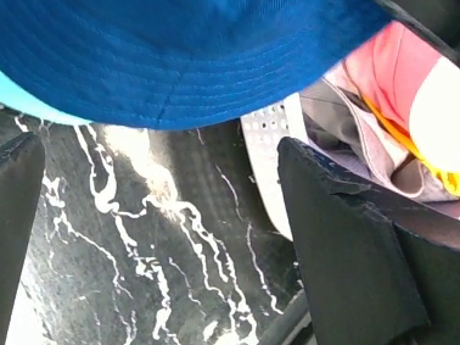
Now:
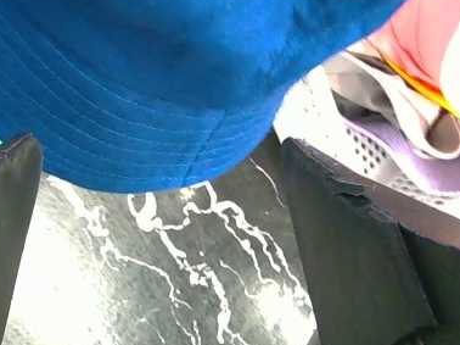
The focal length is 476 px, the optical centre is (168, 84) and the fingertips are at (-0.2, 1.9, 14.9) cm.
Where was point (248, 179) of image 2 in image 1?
[211, 187]
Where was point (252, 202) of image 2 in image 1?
[211, 209]
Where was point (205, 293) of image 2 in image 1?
[148, 286]
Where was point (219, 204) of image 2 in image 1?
[178, 203]
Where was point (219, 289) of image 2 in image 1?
[163, 285]
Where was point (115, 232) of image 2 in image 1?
[71, 206]
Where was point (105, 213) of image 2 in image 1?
[65, 186]
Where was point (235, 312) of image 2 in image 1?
[175, 312]
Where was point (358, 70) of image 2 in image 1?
[334, 97]
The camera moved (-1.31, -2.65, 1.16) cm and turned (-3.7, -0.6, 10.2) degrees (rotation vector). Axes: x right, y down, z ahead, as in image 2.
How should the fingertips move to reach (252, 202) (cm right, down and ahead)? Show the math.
In image 1: (211, 209)
Lens distortion: small
With the camera's turn undone = (211, 209) rotated by (3.7, 0.6, -10.2) degrees = (234, 167)
Disparity in y = 167 - 202 = -35 px
Pixels from centre = 167 - 84 = 83 px
Depth = (focal length * move down - pixels from centre * move ahead) / disparity = (476 * (-2.65) - 83 * 1.16) / (-35) = (-1261.4 - 96.28) / (-35) = -1357.68 / (-35) = 38.8 cm
Right of the camera = (x - centre x) * depth / focal length = (252 - 168) * 38.8 / 476 = 6.8 cm
Down from the camera = (y - centre y) * depth / focal length = (202 - 84) * 38.8 / 476 = 9.6 cm
Offset = (right, down, depth) - fingertips = (6.8, 9.6, 38.8) - (-0.2, 1.9, 14.9) = (7.0, 7.7, 23.9) cm
Between the fingers? no
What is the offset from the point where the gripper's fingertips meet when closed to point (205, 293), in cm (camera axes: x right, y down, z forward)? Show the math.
In image 1: (148, 286)
Lens distortion: small
With the camera's turn undone = (148, 286) rotated by (3.7, 0.6, -10.2) degrees = (186, 251)
Disparity in y = 251 - 293 = -42 px
Pixels from centre = 251 - 84 = 167 px
Depth = (focal length * move down - pixels from centre * move ahead) / disparity = (476 * (-2.65) - 167 * 1.16) / (-42) = (-1261.4 - 193.72) / (-42) = -1455.12 / (-42) = 34.6 cm
Right of the camera = (x - centre x) * depth / focal length = (205 - 168) * 34.6 / 476 = 2.7 cm
Down from the camera = (y - centre y) * depth / focal length = (293 - 84) * 34.6 / 476 = 15.2 cm
Offset = (right, down, depth) - fingertips = (2.7, 15.2, 34.6) - (-0.2, 1.9, 14.9) = (2.9, 13.3, 19.7) cm
Between the fingers? no
